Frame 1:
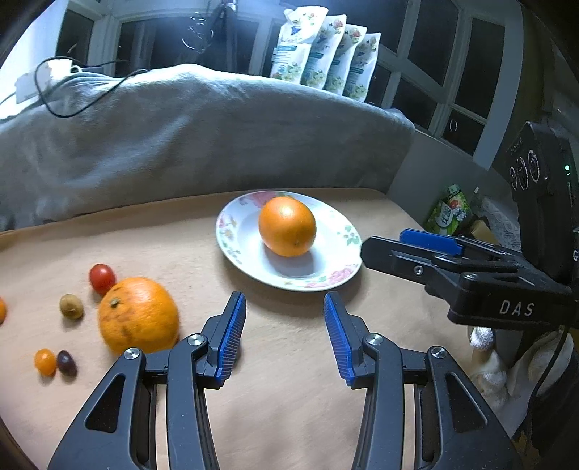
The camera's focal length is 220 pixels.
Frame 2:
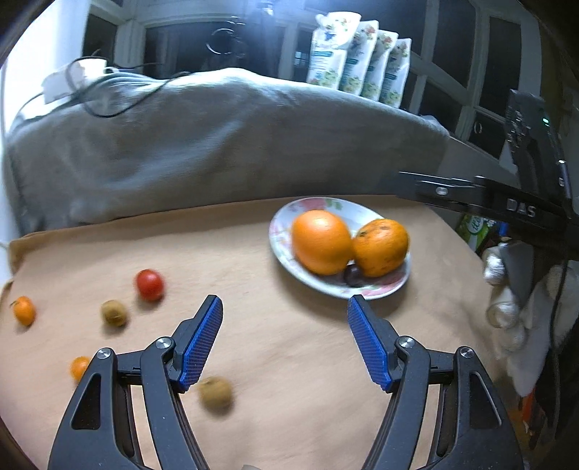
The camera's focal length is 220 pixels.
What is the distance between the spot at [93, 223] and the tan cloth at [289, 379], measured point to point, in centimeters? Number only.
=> 32.1
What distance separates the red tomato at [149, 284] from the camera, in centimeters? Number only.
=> 18.4
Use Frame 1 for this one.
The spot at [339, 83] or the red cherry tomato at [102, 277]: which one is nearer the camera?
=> red cherry tomato at [102, 277]
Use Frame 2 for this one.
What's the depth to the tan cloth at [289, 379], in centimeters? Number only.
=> 16.0
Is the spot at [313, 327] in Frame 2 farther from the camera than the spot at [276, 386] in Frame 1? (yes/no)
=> Yes
